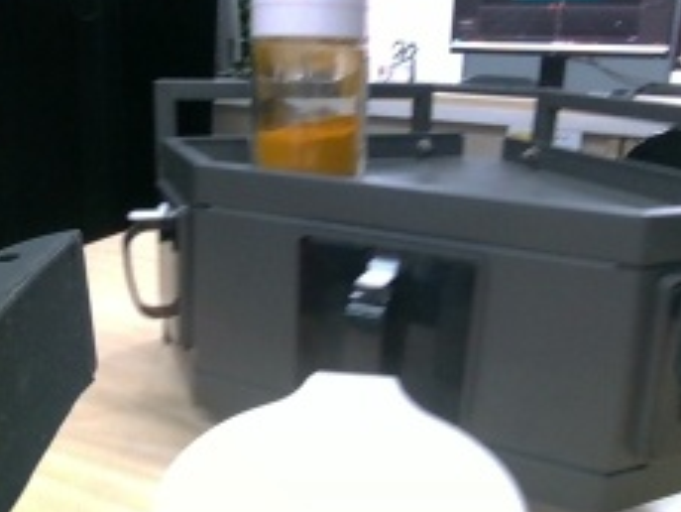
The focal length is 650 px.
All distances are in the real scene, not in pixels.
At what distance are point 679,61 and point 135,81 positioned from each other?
1.404m

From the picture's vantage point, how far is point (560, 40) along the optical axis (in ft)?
5.915

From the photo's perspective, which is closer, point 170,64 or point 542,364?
point 542,364

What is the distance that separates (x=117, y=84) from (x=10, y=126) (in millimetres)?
276

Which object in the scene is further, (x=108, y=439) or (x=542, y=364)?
(x=108, y=439)

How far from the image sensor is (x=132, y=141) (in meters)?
1.637

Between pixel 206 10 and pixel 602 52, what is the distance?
1.078 m

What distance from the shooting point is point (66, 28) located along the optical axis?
1.593 metres

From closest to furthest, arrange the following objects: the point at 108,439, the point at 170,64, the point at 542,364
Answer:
the point at 542,364 < the point at 108,439 < the point at 170,64

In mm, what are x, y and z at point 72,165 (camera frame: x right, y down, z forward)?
(-714, -242, 1688)

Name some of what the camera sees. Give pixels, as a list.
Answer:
- white lid (340, 492)

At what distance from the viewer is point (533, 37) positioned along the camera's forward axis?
1.827 meters

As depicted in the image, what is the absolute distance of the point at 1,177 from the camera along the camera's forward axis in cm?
150.3

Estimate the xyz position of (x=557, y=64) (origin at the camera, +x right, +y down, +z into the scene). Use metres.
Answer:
(0.634, -0.561, 1.875)

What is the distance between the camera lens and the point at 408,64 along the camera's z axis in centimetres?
190.0

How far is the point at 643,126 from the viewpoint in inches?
58.78

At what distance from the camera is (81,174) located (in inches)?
67.05

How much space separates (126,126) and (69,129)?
0.540 ft
